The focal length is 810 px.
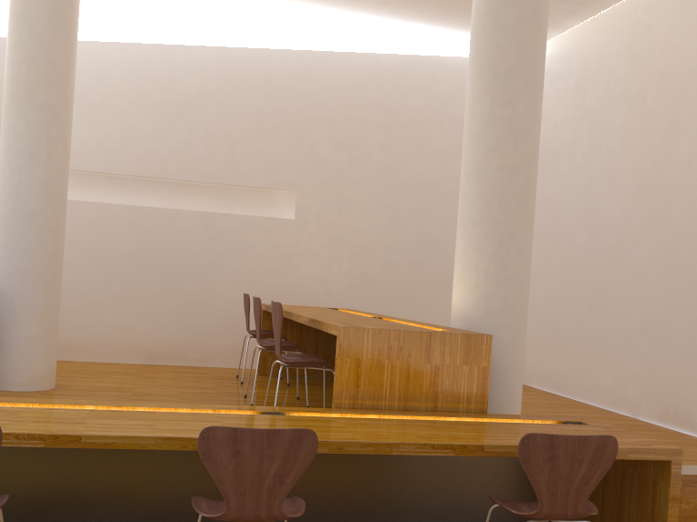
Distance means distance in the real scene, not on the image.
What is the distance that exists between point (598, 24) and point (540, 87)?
2.66m

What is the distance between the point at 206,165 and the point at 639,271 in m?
3.75

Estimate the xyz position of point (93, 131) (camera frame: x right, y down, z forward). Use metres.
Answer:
(-2.19, -1.11, 7.02)

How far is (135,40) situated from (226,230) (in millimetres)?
1855

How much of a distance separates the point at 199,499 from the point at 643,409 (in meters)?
3.87

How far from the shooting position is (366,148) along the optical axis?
755 cm

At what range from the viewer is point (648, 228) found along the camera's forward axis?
579 centimetres

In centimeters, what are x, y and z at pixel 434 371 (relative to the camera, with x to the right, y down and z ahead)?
(41, 53, 383)

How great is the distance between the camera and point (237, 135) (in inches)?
287

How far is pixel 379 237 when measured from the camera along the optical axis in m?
7.56

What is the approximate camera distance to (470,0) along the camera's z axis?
263 inches

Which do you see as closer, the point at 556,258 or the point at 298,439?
the point at 298,439

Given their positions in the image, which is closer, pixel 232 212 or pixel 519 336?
pixel 519 336

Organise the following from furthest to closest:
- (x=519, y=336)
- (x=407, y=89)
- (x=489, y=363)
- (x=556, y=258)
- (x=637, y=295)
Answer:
1. (x=407, y=89)
2. (x=556, y=258)
3. (x=637, y=295)
4. (x=519, y=336)
5. (x=489, y=363)

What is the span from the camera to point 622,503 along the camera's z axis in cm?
354

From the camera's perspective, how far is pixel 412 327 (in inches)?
163

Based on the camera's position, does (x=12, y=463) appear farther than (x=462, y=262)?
No

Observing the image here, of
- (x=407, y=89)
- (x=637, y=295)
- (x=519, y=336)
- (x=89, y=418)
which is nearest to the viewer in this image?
(x=89, y=418)

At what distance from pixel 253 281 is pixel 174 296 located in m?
0.70

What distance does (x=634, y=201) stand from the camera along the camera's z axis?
236 inches

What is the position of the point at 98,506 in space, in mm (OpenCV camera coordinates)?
(-1074, 1052, 3435)

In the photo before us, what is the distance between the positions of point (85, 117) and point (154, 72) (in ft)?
2.35

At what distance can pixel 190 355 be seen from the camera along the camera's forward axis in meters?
7.17
